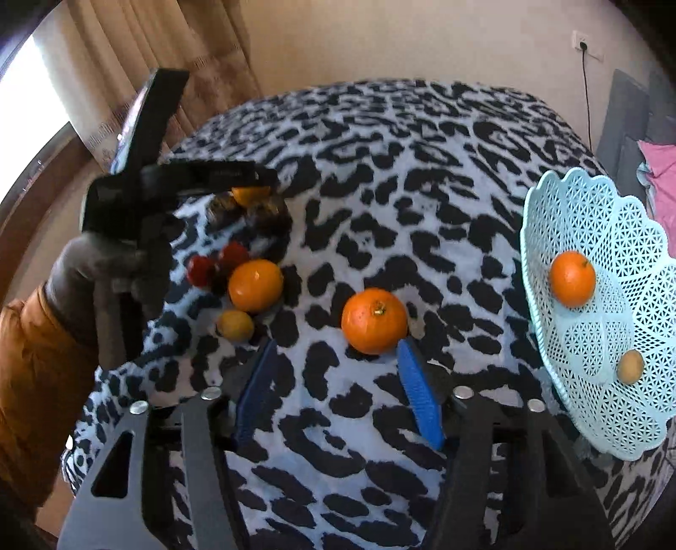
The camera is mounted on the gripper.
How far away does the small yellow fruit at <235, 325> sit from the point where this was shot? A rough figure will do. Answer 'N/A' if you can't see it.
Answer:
About 170 millimetres from the camera.
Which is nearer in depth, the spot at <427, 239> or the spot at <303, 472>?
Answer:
Should be the spot at <303, 472>.
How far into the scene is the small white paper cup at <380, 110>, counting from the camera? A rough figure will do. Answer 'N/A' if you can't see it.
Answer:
N/A
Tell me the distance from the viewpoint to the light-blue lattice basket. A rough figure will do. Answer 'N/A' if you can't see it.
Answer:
That's 140 millimetres.
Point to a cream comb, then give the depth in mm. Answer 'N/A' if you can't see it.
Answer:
N/A
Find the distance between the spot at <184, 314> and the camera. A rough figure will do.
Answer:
Depth: 208 millimetres.
